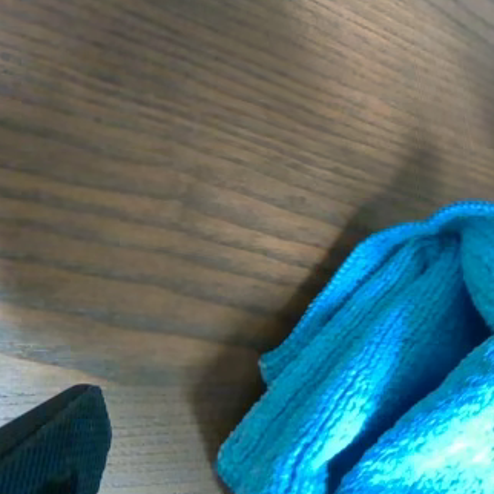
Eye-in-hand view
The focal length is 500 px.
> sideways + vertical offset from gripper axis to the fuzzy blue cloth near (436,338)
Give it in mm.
42mm right; 41mm down
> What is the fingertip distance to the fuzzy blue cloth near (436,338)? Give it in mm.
around 94mm
